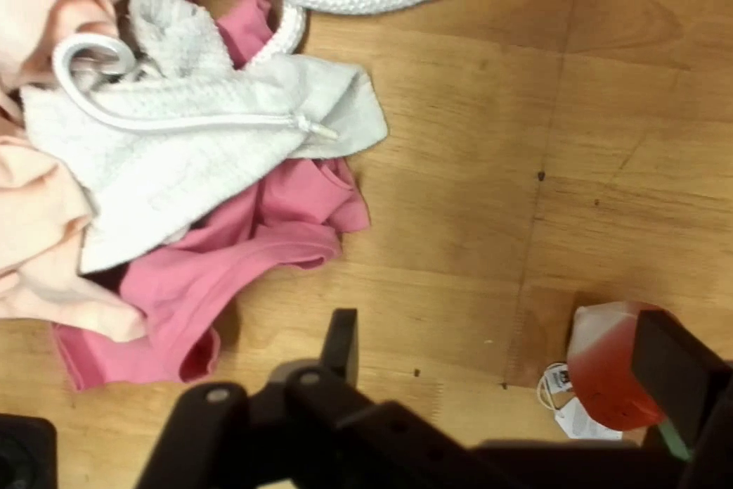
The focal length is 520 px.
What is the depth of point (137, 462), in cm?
38.5
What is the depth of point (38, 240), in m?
0.278
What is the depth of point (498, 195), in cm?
34.7
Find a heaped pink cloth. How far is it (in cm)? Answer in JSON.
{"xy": [173, 300], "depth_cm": 27.9}
